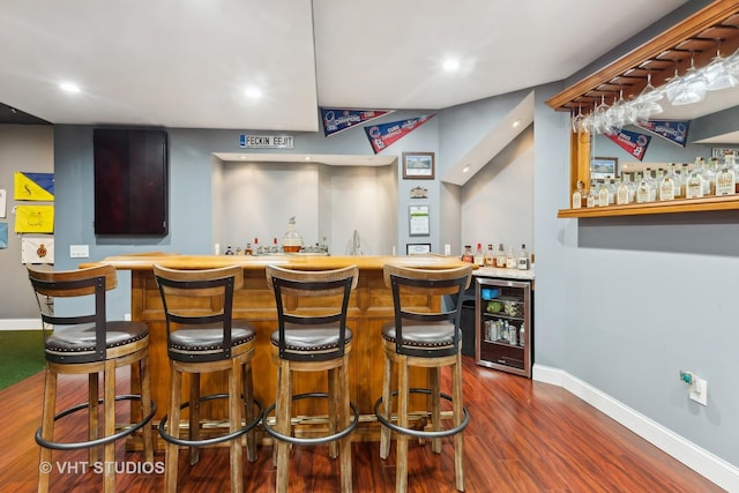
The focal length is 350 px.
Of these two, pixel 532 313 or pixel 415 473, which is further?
pixel 532 313

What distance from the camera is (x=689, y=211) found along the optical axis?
2.03 meters

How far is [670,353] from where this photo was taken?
2.19m

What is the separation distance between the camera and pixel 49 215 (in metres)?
4.92

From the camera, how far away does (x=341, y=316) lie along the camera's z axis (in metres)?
1.71

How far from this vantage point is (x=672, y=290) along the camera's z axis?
7.14 feet

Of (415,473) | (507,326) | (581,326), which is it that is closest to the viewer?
(415,473)

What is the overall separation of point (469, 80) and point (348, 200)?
2.33m

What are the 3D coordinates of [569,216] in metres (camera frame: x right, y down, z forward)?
(1.61, -0.24, 2.85)

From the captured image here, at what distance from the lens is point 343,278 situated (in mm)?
1640

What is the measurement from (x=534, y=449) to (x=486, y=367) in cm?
138

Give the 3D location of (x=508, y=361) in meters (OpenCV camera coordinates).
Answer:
(1.35, 1.12, 3.44)

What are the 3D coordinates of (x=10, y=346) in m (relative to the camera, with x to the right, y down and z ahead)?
(-4.14, 1.16, 4.09)

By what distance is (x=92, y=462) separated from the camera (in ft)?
6.63

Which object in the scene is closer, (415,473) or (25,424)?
(415,473)

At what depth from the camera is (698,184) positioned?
2.00 m

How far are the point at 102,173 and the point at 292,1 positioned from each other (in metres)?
3.39

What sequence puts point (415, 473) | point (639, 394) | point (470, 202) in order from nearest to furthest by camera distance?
point (415, 473)
point (639, 394)
point (470, 202)

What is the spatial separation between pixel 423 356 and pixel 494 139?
9.55 ft

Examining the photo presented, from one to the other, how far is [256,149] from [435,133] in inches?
84.3

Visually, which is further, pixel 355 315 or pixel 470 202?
pixel 470 202

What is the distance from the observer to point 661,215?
7.39 feet

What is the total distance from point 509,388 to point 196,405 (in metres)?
2.47
